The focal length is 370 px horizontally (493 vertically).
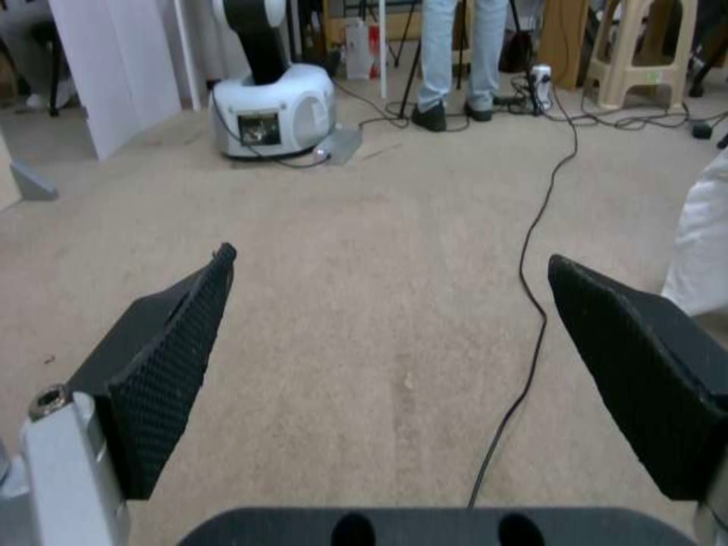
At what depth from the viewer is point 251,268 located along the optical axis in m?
0.961

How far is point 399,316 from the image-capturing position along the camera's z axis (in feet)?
2.606

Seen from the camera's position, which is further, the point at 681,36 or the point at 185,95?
the point at 185,95

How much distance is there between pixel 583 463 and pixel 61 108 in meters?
3.306

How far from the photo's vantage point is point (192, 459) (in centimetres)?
58.0

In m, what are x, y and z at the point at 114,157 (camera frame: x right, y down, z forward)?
(-1.170, -0.417, 1.705)

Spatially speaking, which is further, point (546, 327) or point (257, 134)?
point (257, 134)

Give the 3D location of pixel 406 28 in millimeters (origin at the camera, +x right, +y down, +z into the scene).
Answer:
(400, -1846, 3659)

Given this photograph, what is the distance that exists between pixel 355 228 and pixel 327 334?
37.6 centimetres

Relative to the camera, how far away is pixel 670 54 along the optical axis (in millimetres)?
1796

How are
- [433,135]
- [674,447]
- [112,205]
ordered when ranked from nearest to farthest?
1. [674,447]
2. [112,205]
3. [433,135]

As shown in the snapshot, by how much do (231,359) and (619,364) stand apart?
28.66 inches

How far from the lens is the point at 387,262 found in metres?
0.949

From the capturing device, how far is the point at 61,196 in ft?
4.591

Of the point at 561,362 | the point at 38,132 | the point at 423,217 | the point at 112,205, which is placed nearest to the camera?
the point at 561,362

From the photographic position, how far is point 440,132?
5.533 feet

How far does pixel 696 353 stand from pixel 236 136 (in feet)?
5.161

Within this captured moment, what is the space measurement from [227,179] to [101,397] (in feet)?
4.806

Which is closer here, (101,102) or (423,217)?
(423,217)

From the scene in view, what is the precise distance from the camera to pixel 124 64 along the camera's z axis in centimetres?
183.9

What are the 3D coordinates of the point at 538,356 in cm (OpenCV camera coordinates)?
(32.0, 11.0, 69.0)

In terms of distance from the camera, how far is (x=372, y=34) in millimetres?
2508

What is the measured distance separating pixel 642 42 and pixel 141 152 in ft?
8.015
